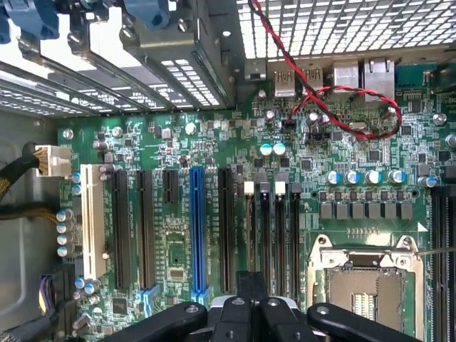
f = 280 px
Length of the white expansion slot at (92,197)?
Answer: 9 cm end to end.
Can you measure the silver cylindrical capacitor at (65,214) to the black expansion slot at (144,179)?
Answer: That's roughly 7 cm.
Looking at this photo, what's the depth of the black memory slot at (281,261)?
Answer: The camera is 20 cm from the black memory slot at (281,261).
